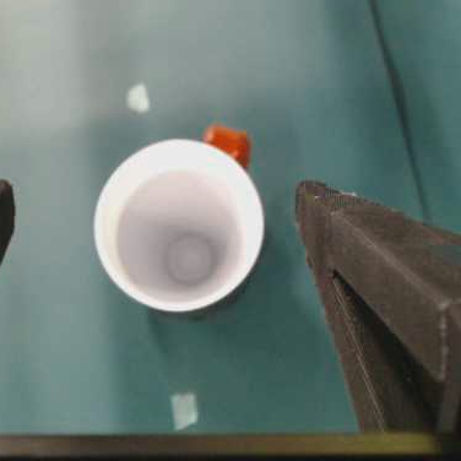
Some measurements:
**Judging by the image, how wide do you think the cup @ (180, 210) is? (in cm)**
7.9 cm

